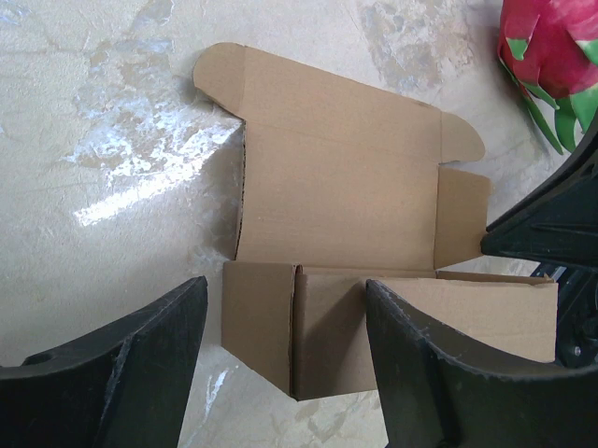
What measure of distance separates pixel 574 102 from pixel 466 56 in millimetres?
114

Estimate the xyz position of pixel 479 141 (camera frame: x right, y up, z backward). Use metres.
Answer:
(0.166, 0.081, -0.344)

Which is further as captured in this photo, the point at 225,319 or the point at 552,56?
the point at 552,56

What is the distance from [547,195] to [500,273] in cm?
13.2

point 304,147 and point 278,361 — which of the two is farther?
point 304,147

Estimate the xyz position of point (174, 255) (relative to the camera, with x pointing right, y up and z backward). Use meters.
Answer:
(-0.074, -0.016, -0.206)

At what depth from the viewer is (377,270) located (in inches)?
10.74

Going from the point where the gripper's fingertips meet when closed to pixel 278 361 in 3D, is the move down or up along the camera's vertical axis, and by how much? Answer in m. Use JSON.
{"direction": "down", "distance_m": 0.029}

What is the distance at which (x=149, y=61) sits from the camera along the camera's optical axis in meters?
0.208

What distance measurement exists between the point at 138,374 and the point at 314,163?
0.631ft

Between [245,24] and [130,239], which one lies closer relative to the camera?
[130,239]

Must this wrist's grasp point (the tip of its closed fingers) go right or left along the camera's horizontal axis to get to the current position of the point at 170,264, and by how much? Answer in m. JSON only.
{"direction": "left", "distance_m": 0.067}

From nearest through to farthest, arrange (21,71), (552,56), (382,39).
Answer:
(21,71)
(382,39)
(552,56)

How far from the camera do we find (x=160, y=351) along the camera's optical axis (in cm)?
9.9

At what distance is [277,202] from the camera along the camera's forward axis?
239 millimetres

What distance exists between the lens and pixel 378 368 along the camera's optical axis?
122 mm

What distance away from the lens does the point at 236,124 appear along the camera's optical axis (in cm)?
23.0

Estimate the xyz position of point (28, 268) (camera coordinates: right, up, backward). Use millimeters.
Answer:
(-133, -20, -173)

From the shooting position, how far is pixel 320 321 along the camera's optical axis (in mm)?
139

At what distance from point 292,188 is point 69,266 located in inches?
5.33

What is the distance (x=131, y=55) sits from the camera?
0.203 metres

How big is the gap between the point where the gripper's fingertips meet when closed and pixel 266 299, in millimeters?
15

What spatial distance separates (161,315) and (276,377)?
0.063 m

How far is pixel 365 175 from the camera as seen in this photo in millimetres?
276

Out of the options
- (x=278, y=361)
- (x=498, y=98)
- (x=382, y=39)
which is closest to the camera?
(x=278, y=361)

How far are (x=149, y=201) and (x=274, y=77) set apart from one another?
118 millimetres

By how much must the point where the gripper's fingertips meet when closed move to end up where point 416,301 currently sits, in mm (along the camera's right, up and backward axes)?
(57, -9, -13)
